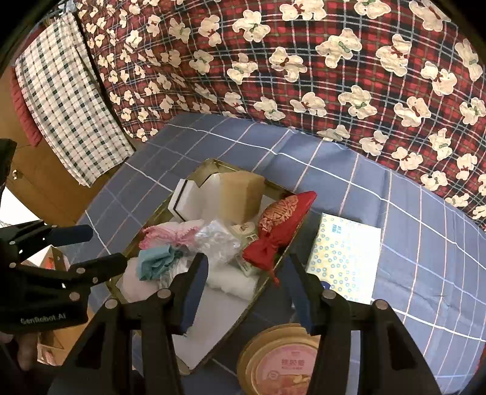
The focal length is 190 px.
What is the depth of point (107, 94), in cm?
57.5
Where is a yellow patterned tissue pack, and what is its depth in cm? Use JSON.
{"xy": [345, 254], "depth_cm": 19.5}
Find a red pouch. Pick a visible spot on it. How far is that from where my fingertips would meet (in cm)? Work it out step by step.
Where the fingertips would meet: at (246, 260), depth ~ 12.9 cm
Red pouch: at (281, 218), depth ~ 21.7 cm
Forward = object depth - fingertip depth = 21.7 - 12.9 = 8.8 cm
Right of the fingertips ~ 4.1 cm
Down from the fingertips ~ -2.5 cm
Total distance = sqrt(forward**2 + right**2 + down**2) = sqrt(8.8**2 + 4.1**2 + (-2.5)**2) = 10.0 cm
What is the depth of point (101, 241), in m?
0.31
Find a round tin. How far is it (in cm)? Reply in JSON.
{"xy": [275, 362], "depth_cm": 14.5}
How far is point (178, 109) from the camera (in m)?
0.58
